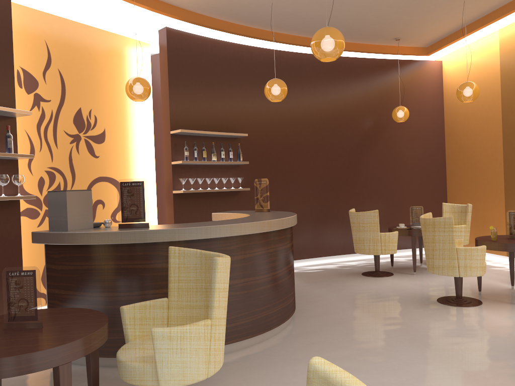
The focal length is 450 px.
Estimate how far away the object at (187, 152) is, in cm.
651.5
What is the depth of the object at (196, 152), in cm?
663.7
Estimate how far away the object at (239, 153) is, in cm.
718.4
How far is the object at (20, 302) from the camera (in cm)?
241.6
